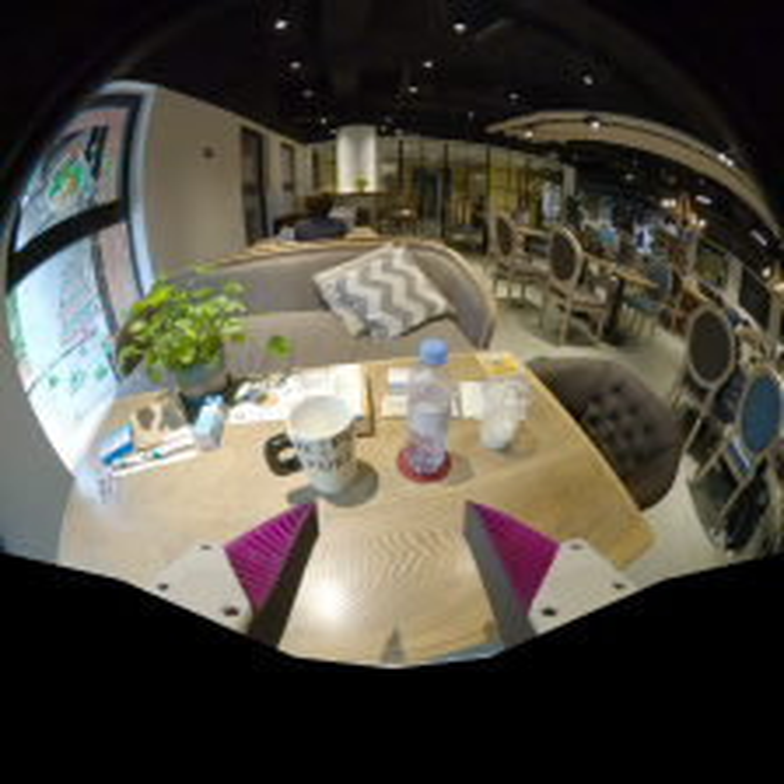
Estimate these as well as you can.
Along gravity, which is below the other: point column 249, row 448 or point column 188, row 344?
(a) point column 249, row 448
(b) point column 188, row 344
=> (a)
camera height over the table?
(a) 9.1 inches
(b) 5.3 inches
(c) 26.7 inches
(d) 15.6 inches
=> (d)
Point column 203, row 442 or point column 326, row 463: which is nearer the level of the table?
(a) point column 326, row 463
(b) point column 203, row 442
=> (b)
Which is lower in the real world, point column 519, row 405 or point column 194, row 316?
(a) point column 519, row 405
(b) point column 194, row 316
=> (a)
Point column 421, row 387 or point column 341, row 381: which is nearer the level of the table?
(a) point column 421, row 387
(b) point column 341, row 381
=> (b)
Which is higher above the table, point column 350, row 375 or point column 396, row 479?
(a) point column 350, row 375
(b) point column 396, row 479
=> (a)
